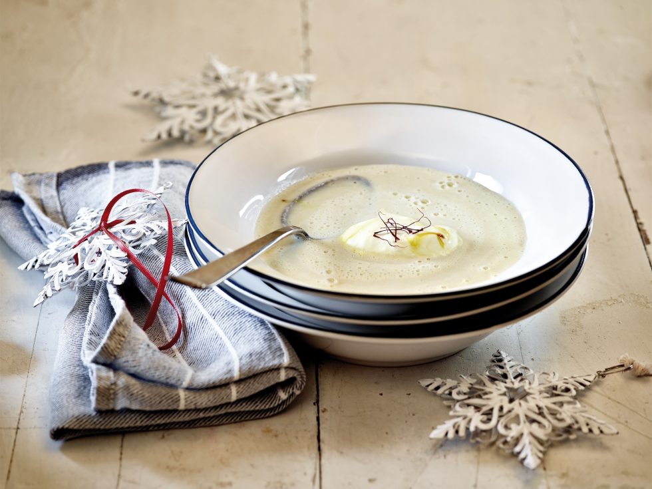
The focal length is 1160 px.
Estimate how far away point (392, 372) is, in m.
0.62
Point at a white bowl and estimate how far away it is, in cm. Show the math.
Location: (392, 144)
Endpoints: (196, 170), (585, 180)
Size in the image = √((585 − 196)² + (180 − 170)²) = 389 px
Real size ≈ 23.9 cm
Distance = focal length × real size ÷ size in the image = 1160 × 23.9 ÷ 389 = 71.3 cm
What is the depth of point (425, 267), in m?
0.62
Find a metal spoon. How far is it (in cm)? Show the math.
Location: (255, 247)
Endpoints: (185, 285), (361, 177)
Size in the image = √((361 − 185)² + (285 − 177)²) = 206 px
Real size ≈ 10.3 cm
Distance = focal length × real size ÷ size in the image = 1160 × 10.3 ÷ 206 = 58.0 cm
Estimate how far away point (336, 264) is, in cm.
62.9
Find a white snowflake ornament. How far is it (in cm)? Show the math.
Location: (516, 408)
Endpoints: (420, 384), (616, 430)
Size in the image = √((616 − 420)² + (430 − 384)²) = 201 px
Real size ≈ 10.2 cm
Distance = focal length × real size ÷ size in the image = 1160 × 10.2 ÷ 201 = 58.9 cm
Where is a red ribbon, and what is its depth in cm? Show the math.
Location: (139, 264)
Endpoints: (112, 199), (177, 340)
Size in the image = √((177 − 112)² + (340 − 199)²) = 155 px
Real size ≈ 8.7 cm
Distance = focal length × real size ÷ size in the image = 1160 × 8.7 ÷ 155 = 65.1 cm
